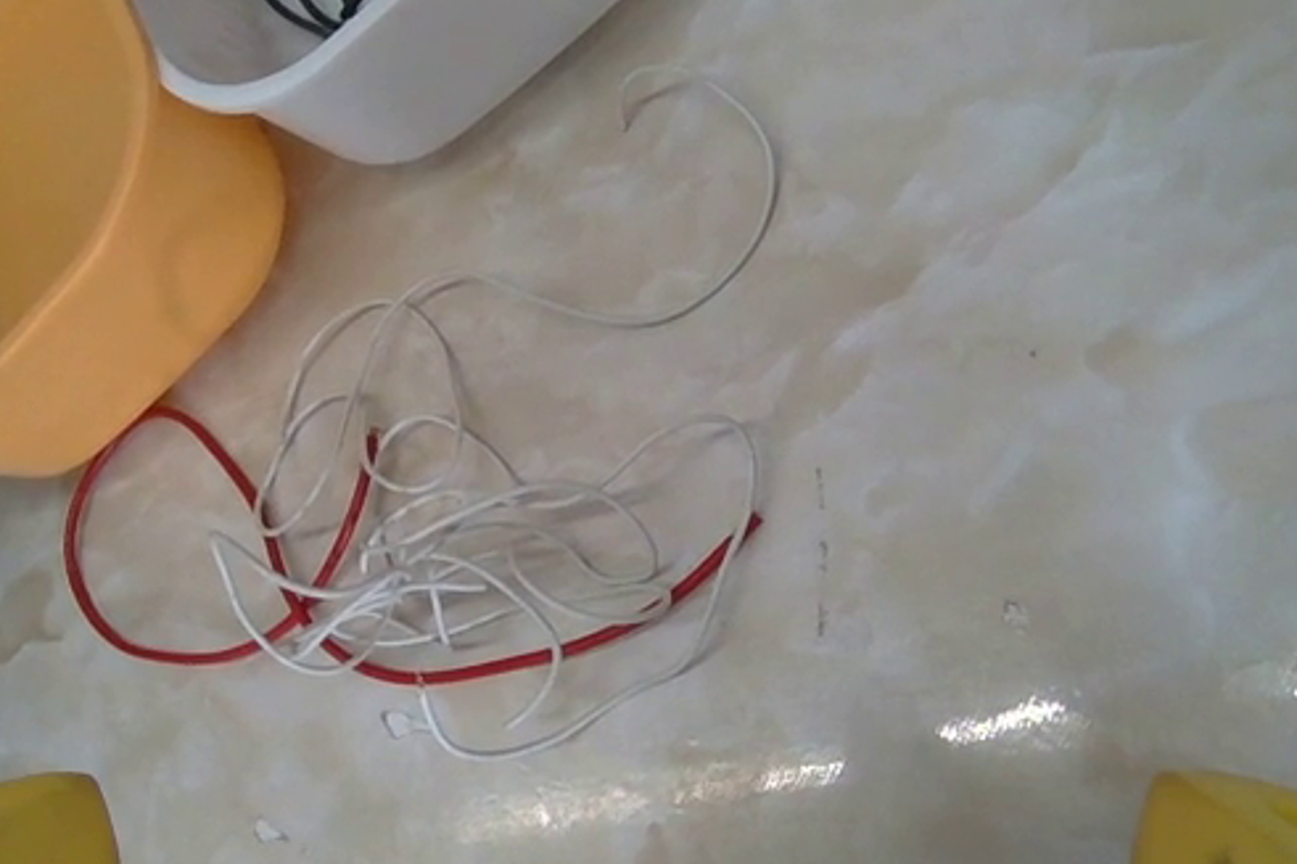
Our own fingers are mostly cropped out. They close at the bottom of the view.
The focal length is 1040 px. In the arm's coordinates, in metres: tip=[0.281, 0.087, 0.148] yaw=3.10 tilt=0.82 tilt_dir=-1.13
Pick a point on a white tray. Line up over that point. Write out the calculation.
White tray: at (490, 27)
Going straight down, the gripper lands at: (920, 757)
Offset right in the picture ≈ -0.084 m
Offset up in the picture ≈ 0.174 m
Picture right, in the arm's axes = (cos(yaw), sin(yaw)) = (cos(3.10), sin(3.10)) = (-0.999, 0.042)
Picture up, in the arm's axes = (-sin(yaw), cos(yaw)) = (-0.042, -0.999)
Move = offset right * picture right + offset up * picture up = -0.084 * (-0.999, 0.042) + 0.174 * (-0.042, -0.999) = (0.077, -0.177) m
Goal = tip + move = (0.281, 0.087) + (0.077, -0.177) = (0.358, -0.090) m
Length of the move = sqrt(0.077^2 + (-0.177)^2) = 0.193 m
Already lined up (within 0.02 m)? 0.193 >= 0.02, so no
